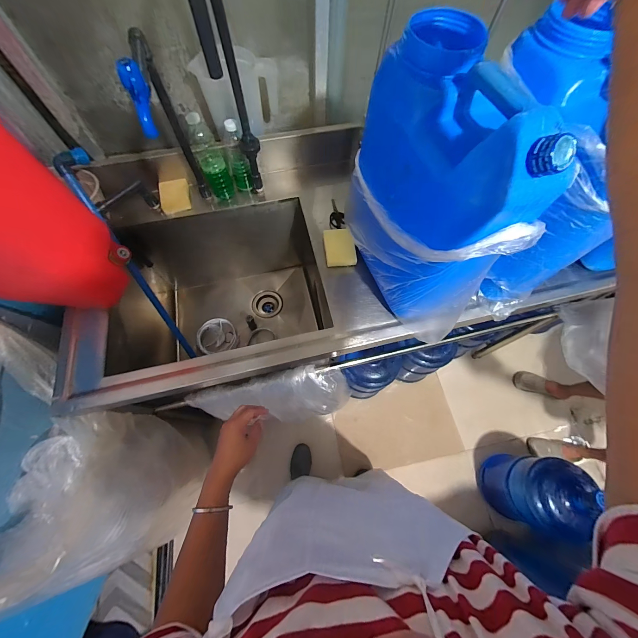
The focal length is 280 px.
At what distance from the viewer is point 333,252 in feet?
2.362

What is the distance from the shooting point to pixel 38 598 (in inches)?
21.45

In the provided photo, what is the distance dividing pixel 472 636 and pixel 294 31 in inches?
41.70

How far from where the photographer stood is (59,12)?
57.0 cm

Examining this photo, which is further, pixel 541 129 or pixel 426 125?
pixel 426 125

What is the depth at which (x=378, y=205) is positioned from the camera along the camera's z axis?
0.505 metres

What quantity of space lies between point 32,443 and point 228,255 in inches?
32.48

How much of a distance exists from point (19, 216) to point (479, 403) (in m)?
1.833

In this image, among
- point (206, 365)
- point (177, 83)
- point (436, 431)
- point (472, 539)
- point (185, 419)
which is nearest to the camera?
point (472, 539)

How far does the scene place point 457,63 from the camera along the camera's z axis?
37.3 cm

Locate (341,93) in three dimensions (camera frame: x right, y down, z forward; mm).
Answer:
(64, -642, 784)

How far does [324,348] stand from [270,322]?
0.450m

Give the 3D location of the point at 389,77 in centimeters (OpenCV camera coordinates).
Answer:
(10.6, -36.5, 41.5)

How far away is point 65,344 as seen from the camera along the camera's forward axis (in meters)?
0.654

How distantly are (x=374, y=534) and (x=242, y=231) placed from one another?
1.066 metres

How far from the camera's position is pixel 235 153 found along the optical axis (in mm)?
745

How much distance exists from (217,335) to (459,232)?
88.1 cm

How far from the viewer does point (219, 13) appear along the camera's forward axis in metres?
0.474

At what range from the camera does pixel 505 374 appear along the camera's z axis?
4.930 feet

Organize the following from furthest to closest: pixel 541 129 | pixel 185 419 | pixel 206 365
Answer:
pixel 185 419 → pixel 206 365 → pixel 541 129

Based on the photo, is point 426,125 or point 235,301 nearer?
point 426,125

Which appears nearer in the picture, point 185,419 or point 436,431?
point 185,419

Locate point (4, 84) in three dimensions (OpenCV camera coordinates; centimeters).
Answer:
(-74.1, -55.4, 65.0)
